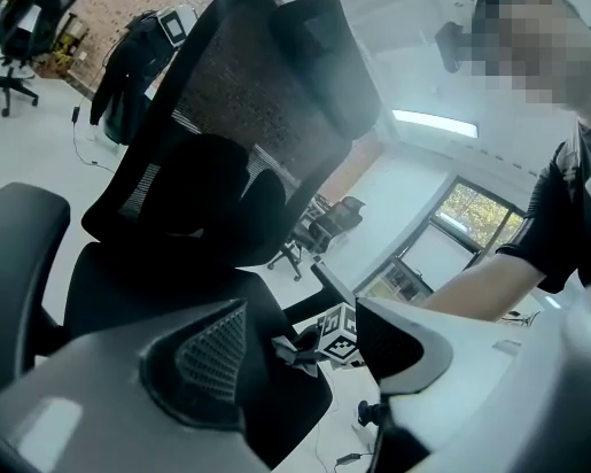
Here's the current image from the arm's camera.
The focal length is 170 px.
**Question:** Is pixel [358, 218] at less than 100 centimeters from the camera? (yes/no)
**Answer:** No

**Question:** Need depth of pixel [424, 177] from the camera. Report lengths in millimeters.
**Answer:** 2255 millimeters

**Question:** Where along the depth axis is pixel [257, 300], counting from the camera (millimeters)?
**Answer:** 490 millimeters

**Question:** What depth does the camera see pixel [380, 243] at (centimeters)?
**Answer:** 244.7 centimeters

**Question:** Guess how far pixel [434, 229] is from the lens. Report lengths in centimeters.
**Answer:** 219.3 centimeters

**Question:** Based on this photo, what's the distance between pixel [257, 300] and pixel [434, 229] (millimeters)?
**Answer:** 2805 millimeters

